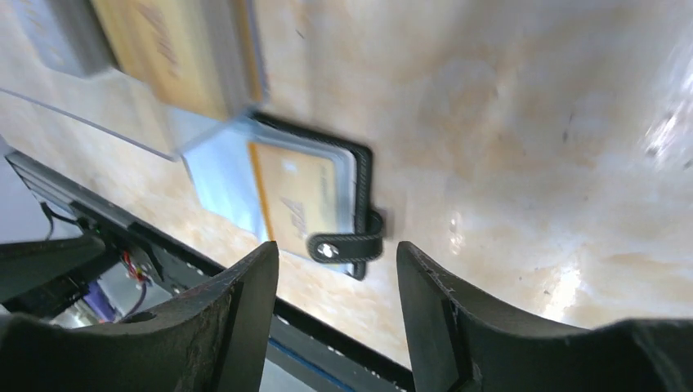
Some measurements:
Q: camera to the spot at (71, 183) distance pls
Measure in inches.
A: 20.4 in
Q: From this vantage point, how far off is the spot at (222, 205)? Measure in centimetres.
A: 26.9 cm
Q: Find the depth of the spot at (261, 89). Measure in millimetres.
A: 191 mm
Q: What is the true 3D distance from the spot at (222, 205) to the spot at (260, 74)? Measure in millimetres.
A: 120 mm
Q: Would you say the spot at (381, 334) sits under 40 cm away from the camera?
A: yes
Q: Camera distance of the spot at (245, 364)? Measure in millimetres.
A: 96 mm
